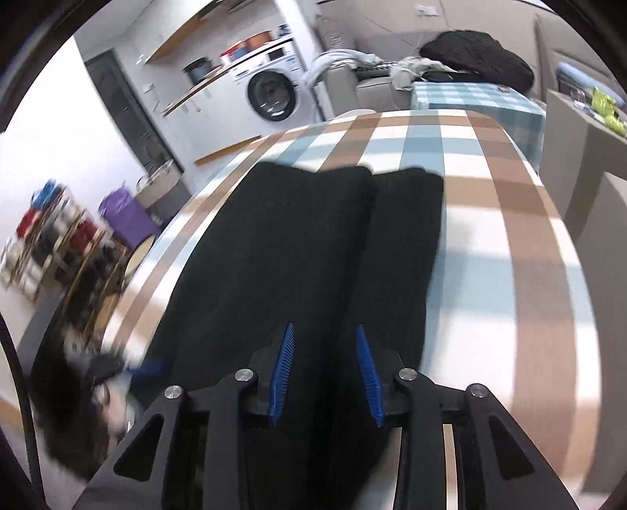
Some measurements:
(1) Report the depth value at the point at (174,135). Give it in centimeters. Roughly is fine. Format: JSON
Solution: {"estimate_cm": 219}
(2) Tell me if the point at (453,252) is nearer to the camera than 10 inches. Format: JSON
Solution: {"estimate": true}
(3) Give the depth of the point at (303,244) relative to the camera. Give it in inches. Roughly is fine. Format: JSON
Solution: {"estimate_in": 8}
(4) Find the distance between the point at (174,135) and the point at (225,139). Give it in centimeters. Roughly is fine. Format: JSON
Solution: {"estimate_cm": 83}
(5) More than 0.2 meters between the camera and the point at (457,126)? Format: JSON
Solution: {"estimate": true}
